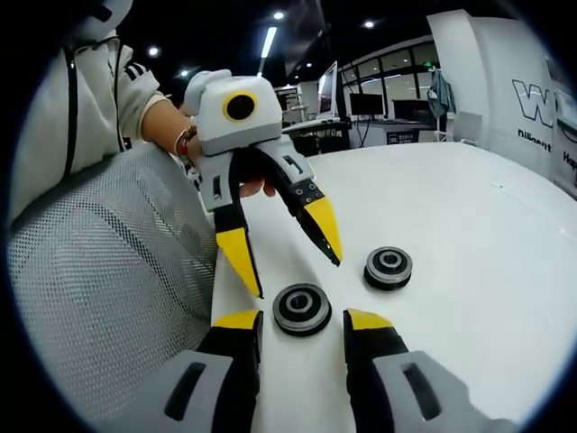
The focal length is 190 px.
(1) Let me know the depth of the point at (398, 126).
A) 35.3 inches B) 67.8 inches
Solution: B
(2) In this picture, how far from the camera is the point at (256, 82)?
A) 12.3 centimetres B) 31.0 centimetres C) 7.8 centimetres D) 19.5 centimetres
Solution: A
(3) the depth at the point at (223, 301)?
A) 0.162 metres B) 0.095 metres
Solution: A
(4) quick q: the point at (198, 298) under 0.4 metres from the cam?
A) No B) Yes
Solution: B
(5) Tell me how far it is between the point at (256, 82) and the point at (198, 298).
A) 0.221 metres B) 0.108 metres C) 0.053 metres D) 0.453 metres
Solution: A
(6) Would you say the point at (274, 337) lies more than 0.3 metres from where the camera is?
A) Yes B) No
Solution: B
